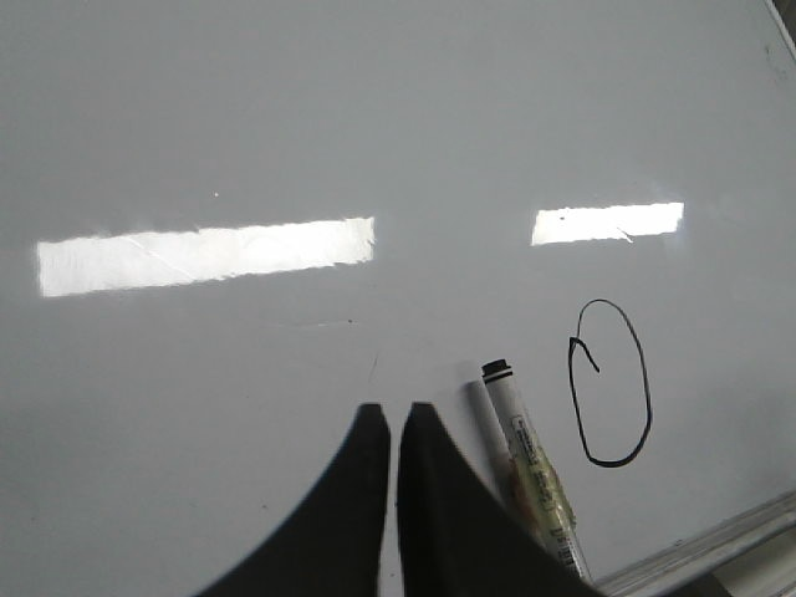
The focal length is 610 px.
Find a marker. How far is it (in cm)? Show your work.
Pixel: (542, 504)
Edges: (513, 484), (551, 468)
Apparent size = √((551 - 513)² + (484 - 468)²) = 41 px
Real size ≈ 2.0 cm
Depth = focal length × real size / apparent size = 610 × 2.0 / 41 = 29.8 cm
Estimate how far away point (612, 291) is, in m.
0.404
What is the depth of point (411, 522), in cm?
9.0
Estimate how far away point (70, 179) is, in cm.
24.7
